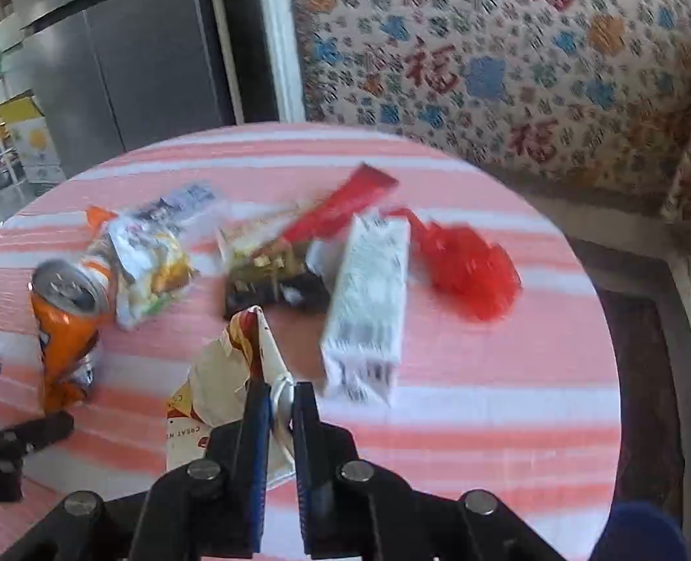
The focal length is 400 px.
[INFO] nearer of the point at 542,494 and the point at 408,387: the point at 542,494
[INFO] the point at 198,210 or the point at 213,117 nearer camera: the point at 198,210
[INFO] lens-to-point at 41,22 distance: 31.0 in
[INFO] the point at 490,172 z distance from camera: 35.2 in
